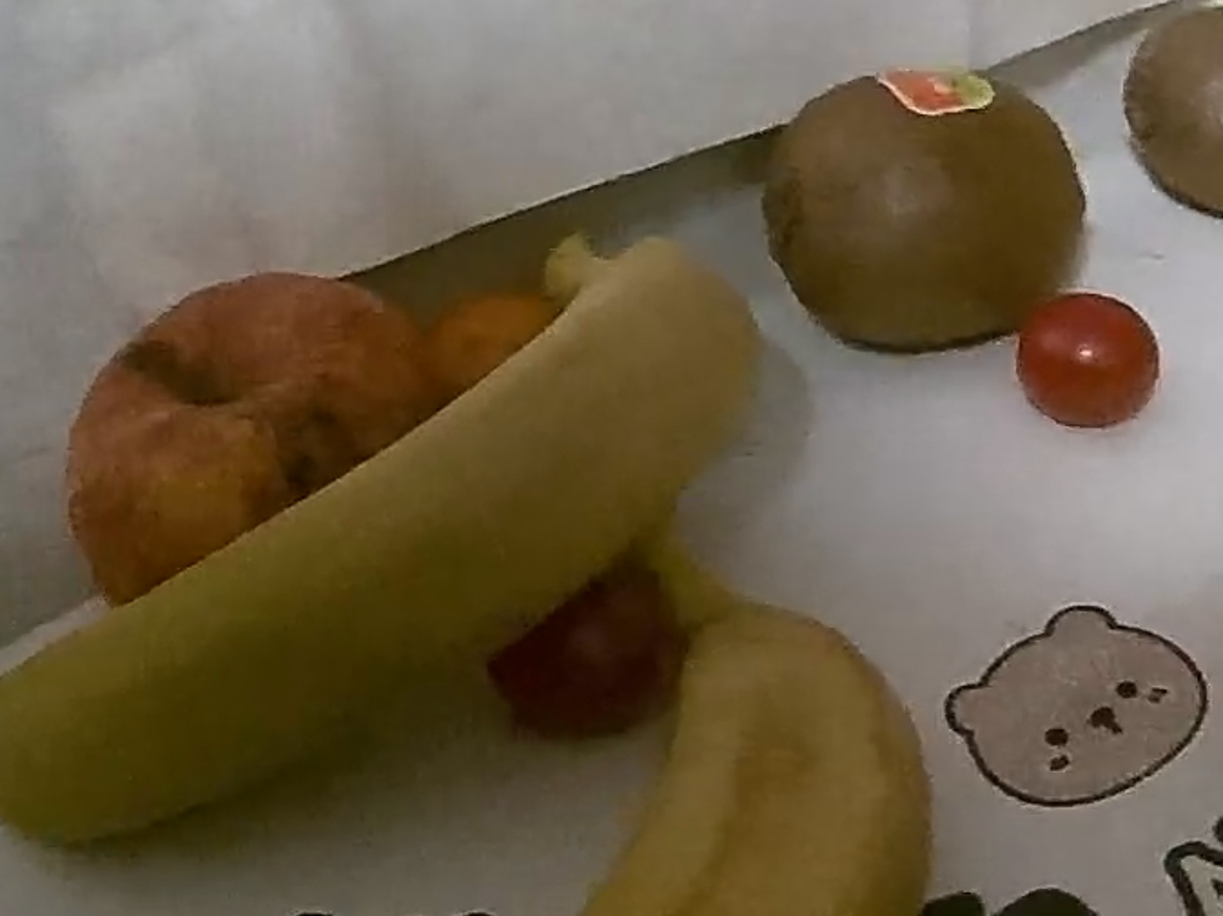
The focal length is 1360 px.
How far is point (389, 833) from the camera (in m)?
0.199
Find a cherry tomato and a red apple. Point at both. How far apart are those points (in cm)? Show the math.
Cherry tomato: pixel (1082, 349), depth ≈ 23.0 cm
Red apple: pixel (274, 381), depth ≈ 19.6 cm
Difference across the image ≈ 13.2 cm
Depth difference = 23.0 − 19.6 = 3.4 cm
Distance = √(difference across the image² + depth difference²) = √(13.2² + 3.4²) = 13.6 cm
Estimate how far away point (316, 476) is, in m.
0.191
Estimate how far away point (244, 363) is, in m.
0.199
